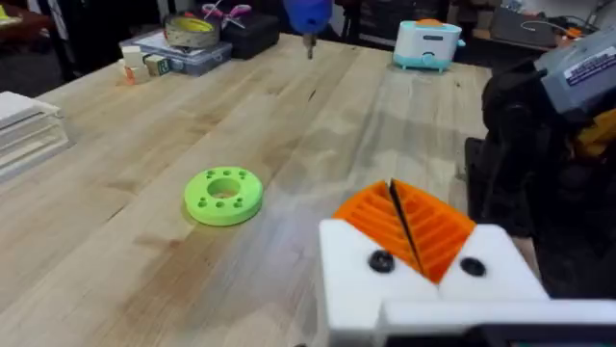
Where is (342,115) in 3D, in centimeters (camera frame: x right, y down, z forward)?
(6.4, -10.7, 60.7)

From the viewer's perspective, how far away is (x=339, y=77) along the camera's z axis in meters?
0.742

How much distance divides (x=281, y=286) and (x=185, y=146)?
0.271 metres

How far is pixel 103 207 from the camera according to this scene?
1.295 feet

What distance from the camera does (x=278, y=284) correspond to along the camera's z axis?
329 mm

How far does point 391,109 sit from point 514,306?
0.579 m

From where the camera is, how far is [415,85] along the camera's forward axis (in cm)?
73.5

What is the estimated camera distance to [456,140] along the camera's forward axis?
1.857 feet

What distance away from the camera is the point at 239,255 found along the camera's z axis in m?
0.353

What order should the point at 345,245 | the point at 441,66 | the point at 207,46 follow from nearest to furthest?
the point at 345,245
the point at 207,46
the point at 441,66

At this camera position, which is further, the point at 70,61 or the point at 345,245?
the point at 70,61

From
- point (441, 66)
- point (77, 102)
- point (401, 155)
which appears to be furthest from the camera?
point (441, 66)

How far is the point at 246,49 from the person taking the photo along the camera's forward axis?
2.525 feet

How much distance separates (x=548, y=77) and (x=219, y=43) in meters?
0.612

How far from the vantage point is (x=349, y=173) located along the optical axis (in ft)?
1.556

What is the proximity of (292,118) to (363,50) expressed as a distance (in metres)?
0.415

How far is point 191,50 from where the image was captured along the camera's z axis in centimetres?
70.4

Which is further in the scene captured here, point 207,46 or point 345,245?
point 207,46

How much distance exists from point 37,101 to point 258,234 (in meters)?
0.356

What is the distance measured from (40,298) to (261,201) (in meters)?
0.221

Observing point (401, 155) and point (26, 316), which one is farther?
point (401, 155)

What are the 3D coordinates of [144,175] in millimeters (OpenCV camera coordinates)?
(-203, -1, 444)

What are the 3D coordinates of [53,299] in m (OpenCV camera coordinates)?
(-0.218, 0.106, 0.303)
